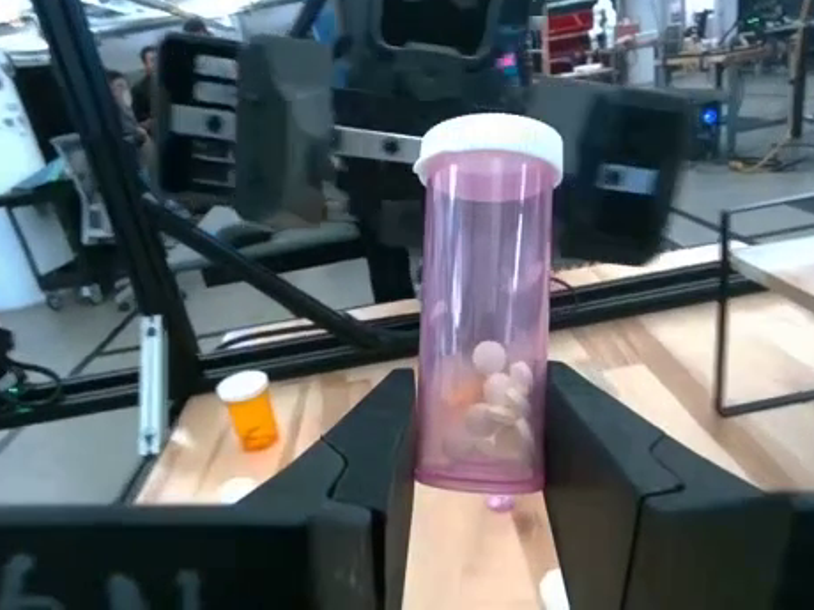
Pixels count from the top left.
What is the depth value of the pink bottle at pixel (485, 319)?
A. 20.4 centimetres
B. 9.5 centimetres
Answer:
B.
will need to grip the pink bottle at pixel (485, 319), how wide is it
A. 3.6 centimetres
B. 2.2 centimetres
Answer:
B.
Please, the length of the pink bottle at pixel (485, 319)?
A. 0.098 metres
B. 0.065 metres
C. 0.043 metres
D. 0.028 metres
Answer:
B.
